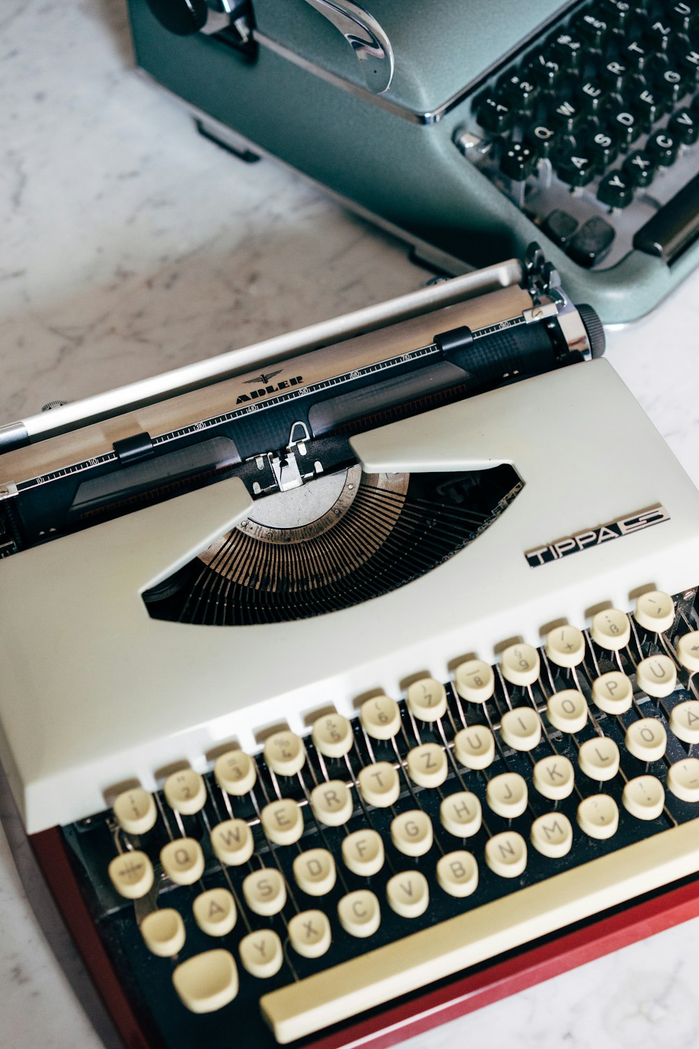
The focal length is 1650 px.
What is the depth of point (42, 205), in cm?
78.4
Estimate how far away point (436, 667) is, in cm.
58.2
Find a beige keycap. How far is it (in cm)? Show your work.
Pixel: (207, 981)
Edge pixels: (180, 998), (235, 962)
Size in the image = √((235 − 180)² + (998 − 962)²) = 66 px
True size ≈ 2.1 cm
Distance from the camera = focal length × true size / size in the image = 1650 × 2.1 / 66 = 52.5 cm
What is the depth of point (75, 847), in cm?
56.4
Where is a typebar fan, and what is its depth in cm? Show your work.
Pixel: (333, 543)
Edge pixels: (150, 606), (521, 484)
Size in the image = √((521 − 150)² + (606 − 484)²) = 391 px
True size ≈ 14.7 cm
Distance from the camera = focal length × true size / size in the image = 1650 × 14.7 / 391 = 62.0 cm
